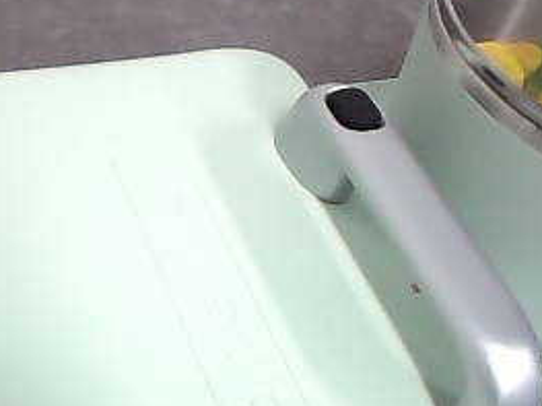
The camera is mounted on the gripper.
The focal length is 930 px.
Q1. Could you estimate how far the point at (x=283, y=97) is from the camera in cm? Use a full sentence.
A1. The distance between the lens and the point at (x=283, y=97) is 38.1 centimeters.

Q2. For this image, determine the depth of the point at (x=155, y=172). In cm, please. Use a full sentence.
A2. Seen from the camera, the point at (x=155, y=172) lies at a depth of 33.6 centimeters.

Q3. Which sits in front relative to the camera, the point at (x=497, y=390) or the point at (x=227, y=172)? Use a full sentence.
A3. Of the point at (x=497, y=390) and the point at (x=227, y=172), nearest the camera position is the point at (x=497, y=390).

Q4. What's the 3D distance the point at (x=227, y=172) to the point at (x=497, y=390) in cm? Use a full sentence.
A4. A string stretched from the point at (x=227, y=172) to the point at (x=497, y=390) would measure 12.8 centimeters.

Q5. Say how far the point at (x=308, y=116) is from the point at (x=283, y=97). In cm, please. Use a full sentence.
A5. The distance of the point at (x=308, y=116) from the point at (x=283, y=97) is about 5.0 centimeters.

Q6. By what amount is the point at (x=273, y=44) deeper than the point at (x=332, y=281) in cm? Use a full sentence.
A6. The point at (x=273, y=44) is more remote from the camera than the point at (x=332, y=281) by 23.9 centimeters.

